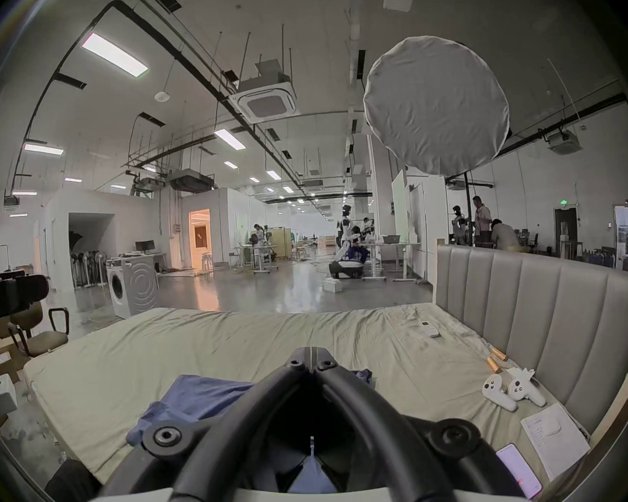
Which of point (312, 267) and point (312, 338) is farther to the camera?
point (312, 267)

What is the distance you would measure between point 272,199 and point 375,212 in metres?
4.231

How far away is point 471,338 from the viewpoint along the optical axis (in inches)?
24.84

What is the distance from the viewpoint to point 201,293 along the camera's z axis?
3.743 meters

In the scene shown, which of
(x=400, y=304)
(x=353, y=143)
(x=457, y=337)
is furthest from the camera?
(x=353, y=143)

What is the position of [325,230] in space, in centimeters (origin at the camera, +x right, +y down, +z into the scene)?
(44.0, -75.1, 776.9)

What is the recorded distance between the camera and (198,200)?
7.203m

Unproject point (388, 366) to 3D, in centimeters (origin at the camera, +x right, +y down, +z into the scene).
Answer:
(24.5, 37.4, 58.7)

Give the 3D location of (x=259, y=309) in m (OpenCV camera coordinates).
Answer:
(-0.765, 0.810, 2.790)

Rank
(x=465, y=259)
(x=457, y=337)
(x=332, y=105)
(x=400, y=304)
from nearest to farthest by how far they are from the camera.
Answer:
(x=457, y=337) < (x=465, y=259) < (x=400, y=304) < (x=332, y=105)

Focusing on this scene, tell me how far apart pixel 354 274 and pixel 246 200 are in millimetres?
5836

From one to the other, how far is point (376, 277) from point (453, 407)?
152.34 inches

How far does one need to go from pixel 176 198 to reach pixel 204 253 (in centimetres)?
258.7

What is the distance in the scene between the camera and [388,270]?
16.146 feet

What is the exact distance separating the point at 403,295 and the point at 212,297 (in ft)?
10.566

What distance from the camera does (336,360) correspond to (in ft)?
2.169

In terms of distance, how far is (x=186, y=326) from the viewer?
947 mm

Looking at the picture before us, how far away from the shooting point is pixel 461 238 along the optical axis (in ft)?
13.978

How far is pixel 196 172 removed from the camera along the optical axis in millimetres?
6260

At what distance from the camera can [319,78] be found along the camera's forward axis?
14.483ft

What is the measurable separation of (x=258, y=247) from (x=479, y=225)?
232.80 inches

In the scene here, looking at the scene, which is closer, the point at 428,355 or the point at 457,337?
the point at 428,355

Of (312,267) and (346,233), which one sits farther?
(312,267)
